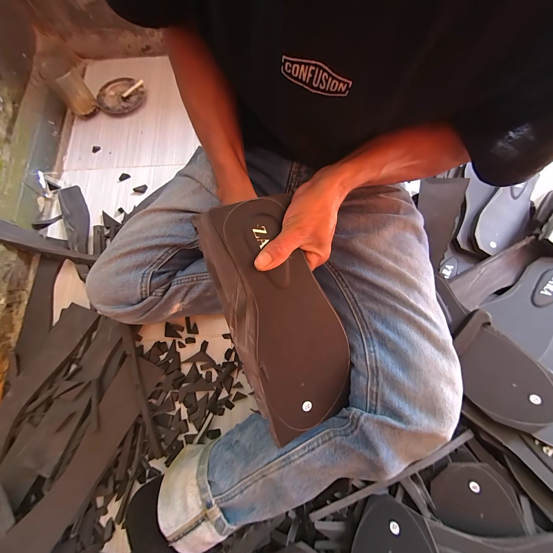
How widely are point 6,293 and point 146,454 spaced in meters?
0.391

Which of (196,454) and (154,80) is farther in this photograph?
(154,80)

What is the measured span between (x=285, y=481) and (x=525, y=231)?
610 mm

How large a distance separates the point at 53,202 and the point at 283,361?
24.75 inches

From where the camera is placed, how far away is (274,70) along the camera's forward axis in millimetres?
283

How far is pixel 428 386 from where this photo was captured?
8.88 inches

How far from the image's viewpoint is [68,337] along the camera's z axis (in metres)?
0.426

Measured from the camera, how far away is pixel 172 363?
0.426 meters

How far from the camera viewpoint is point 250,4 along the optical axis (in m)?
0.246

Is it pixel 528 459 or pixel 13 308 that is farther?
pixel 13 308

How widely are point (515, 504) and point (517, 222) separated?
461 mm

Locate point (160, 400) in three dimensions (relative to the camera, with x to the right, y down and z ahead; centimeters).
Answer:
(-19.9, 21.5, 41.7)

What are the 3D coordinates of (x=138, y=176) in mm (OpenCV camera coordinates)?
(-314, -227, 551)

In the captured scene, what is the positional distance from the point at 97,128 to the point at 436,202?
0.797 metres

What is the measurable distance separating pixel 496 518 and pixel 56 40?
1.283 meters

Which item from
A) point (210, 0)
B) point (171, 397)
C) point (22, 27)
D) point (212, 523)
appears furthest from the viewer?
point (22, 27)

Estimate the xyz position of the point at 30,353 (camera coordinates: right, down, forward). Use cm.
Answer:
(-43.0, 13.5, 42.3)

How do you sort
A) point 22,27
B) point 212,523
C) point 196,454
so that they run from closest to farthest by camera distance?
point 212,523 → point 196,454 → point 22,27

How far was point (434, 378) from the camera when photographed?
227 millimetres

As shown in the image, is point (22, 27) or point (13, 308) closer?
point (13, 308)

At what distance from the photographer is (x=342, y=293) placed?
0.311 meters

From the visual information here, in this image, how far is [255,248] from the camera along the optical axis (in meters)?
0.248

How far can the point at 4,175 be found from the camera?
497mm
